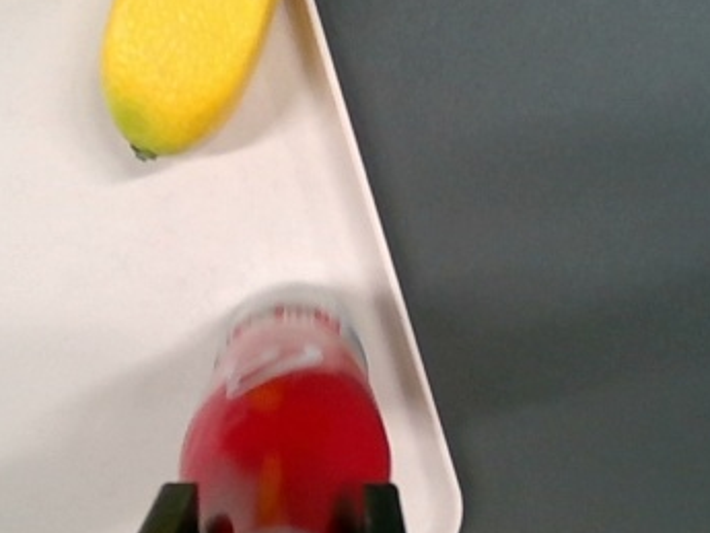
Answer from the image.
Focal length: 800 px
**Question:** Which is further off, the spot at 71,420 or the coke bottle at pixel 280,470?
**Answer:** the spot at 71,420

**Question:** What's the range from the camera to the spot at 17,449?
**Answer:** 29.2cm

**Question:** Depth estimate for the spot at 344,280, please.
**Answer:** 29.3cm

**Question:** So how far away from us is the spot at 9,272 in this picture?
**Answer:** 27.8cm

